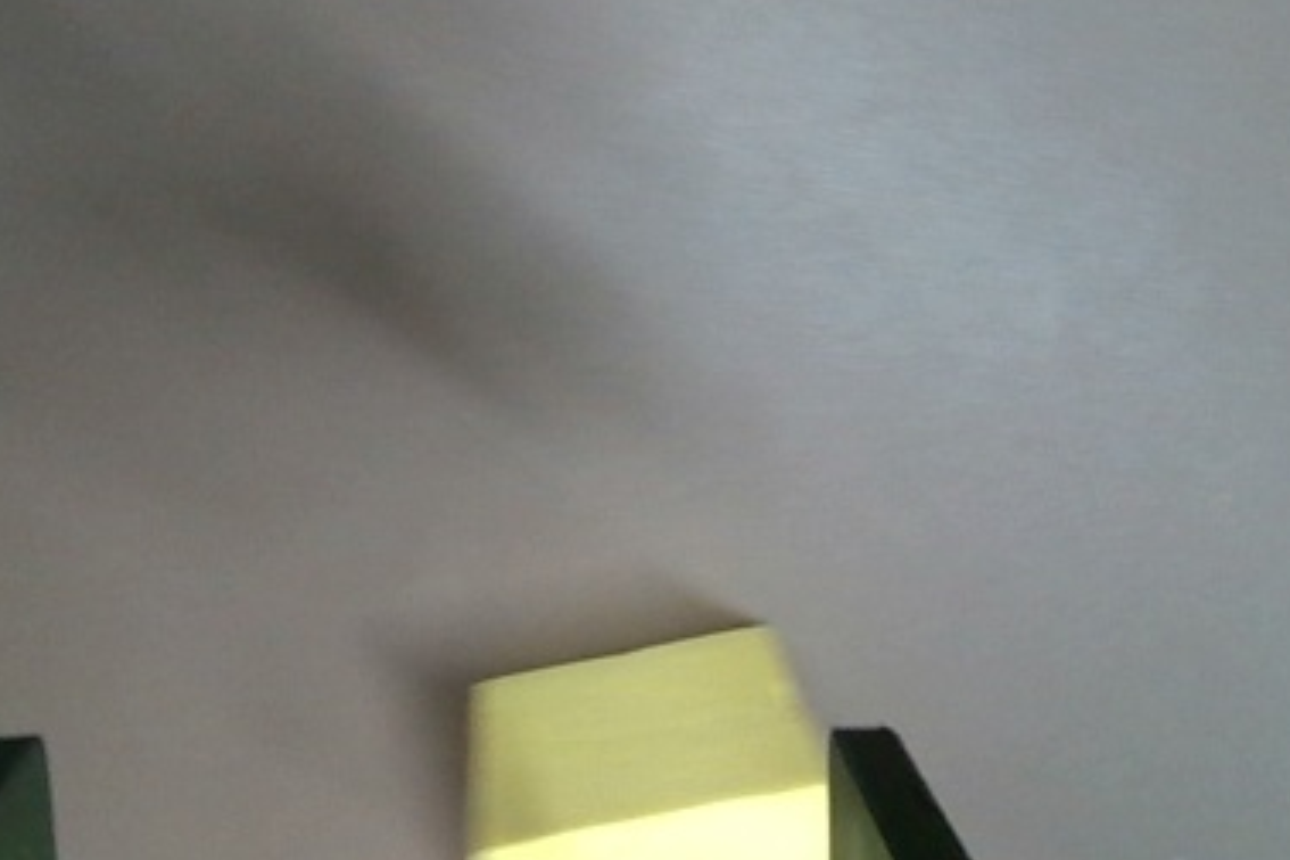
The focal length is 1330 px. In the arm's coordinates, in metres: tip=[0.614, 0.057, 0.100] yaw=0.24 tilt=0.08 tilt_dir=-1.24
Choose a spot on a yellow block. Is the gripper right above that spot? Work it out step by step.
Yellow block: pixel (646, 790)
Spot straight below the gripper: (467, 462)
Offset right in the image ≈ 0.032 m
Offset up in the image ≈ -0.044 m
Image right, in the arm's axes = (cos(yaw), sin(yaw)) = (cos(0.24), sin(0.24)) = (0.971, 0.238)
Image up, in the arm's axes = (-sin(yaw), cos(yaw)) = (-0.238, 0.971)
Move = offset right · image right + offset up · image up = 0.032 · (0.971, 0.238) + (-0.044) · (-0.238, 0.971) = (0.042, -0.035) m
Goal = tip + move = (0.614, 0.057) + (0.042, -0.035) = (0.656, 0.022) m
Length of the move = √(0.042² + (-0.035)²) = 0.055 m
Lined up (within 0.02 m)? 0.055 ≥ 0.02, so no
